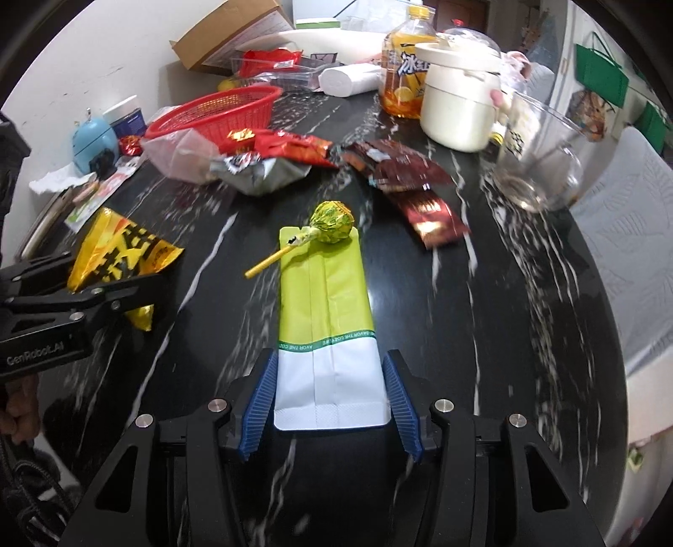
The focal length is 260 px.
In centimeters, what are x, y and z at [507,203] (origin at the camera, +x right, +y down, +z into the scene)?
(17.8, -8.4, 20.8)

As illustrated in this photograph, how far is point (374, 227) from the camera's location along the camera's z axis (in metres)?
0.18

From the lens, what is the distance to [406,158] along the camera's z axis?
0.17 meters

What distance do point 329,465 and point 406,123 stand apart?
0.40m

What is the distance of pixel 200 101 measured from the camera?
0.913ft

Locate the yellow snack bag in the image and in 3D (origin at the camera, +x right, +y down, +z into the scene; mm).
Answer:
[122,253], at (-134, -22, 125)

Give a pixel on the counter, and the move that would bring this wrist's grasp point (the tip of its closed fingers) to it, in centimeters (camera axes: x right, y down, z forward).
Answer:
[505, 295], offset (11.7, -3.1, 1.8)

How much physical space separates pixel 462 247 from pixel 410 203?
0.05 meters

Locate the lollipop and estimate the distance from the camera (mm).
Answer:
(332, 222), 149 mm

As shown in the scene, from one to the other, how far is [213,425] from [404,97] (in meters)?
0.42

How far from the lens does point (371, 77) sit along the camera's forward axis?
383 mm

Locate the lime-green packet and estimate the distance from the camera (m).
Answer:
(324, 295), 0.135 m

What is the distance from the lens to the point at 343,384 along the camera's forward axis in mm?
109

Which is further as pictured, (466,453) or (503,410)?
(503,410)

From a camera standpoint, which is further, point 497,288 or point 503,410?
point 497,288

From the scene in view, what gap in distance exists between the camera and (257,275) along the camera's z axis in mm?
158

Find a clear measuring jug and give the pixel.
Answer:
[543,168]

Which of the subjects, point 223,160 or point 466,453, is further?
point 223,160

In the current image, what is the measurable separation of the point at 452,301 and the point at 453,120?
0.23m

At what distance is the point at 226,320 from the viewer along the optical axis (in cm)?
14.1

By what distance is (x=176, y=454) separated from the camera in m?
0.06

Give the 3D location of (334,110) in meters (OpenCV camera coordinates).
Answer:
(0.005, -0.278, 0.340)
